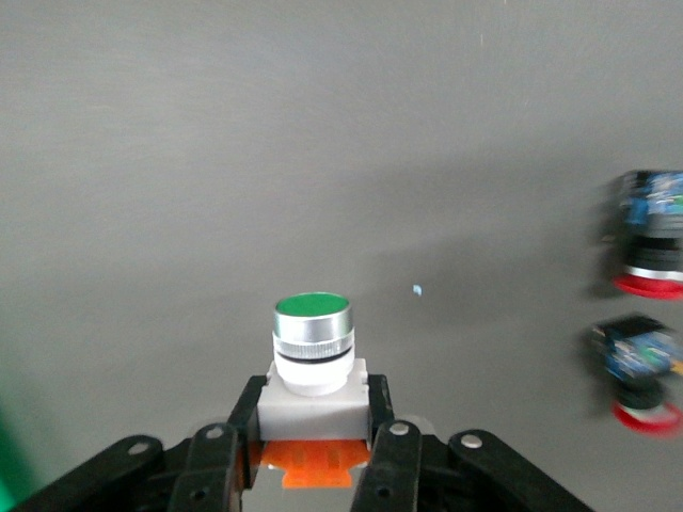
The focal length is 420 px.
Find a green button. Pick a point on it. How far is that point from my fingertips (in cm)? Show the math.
Where the fingertips would meet: at (318, 416), depth ≈ 16.4 cm
Green button: at (306, 304), depth ≈ 14.7 cm
Ahead = object depth - fingertip depth = 14.7 - 16.4 = -1.7 cm
Right of the fingertips ≈ -0.3 cm
Down from the fingertips ≈ -4.7 cm
Straight-line distance = sqrt(ahead^2 + right^2 + down^2) = sqrt((-1.7)^2 + (-0.3)^2 + (-4.7)^2) = 5.0 cm
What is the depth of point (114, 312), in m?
0.286
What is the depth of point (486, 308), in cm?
28.6
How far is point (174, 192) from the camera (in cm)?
26.1
